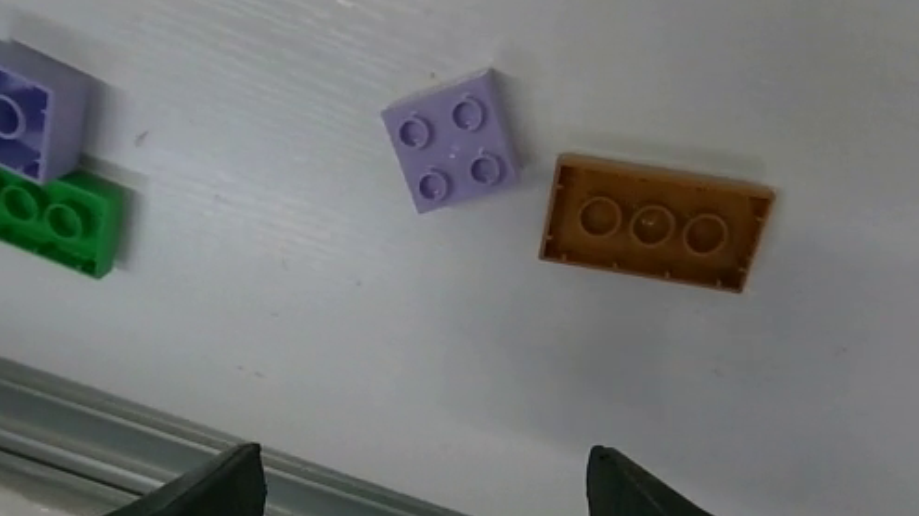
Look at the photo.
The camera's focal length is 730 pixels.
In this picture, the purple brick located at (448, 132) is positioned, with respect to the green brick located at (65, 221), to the right.
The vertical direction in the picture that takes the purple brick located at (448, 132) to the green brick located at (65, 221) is down.
